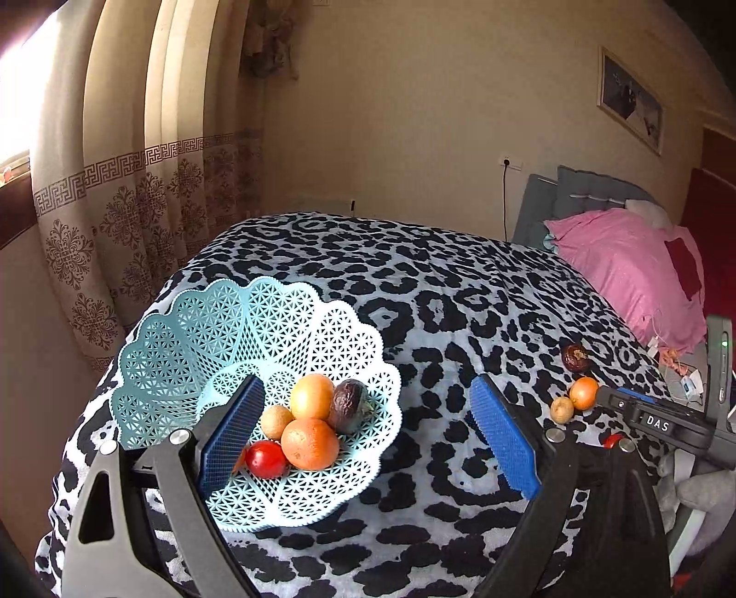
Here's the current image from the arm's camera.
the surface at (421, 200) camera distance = 65.0 inches
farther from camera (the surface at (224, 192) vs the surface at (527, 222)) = The surface at (527, 222)
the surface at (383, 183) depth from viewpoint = 63.0 inches
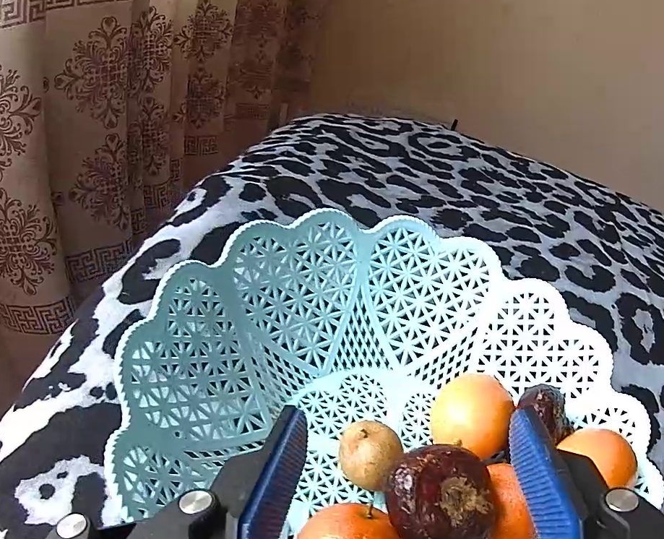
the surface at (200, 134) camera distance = 38.5 inches
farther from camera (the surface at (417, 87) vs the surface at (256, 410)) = The surface at (417, 87)
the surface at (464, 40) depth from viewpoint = 55.7 inches
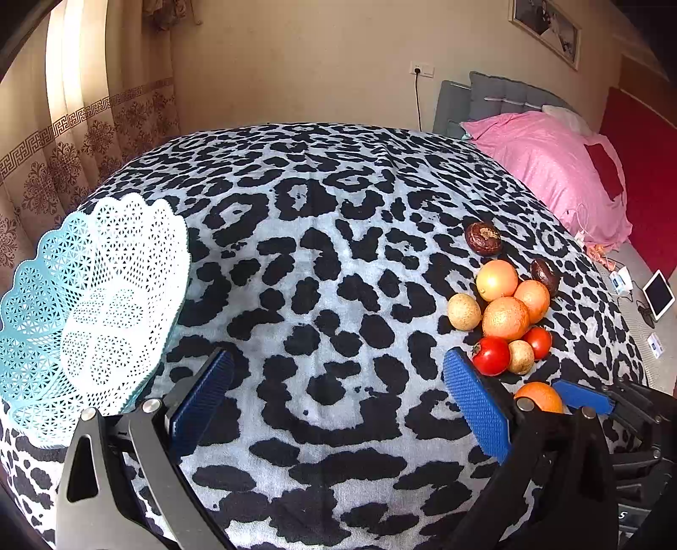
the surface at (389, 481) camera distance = 4.3 inches
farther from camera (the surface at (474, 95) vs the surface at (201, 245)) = The surface at (474, 95)
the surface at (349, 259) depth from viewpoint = 8.7 inches
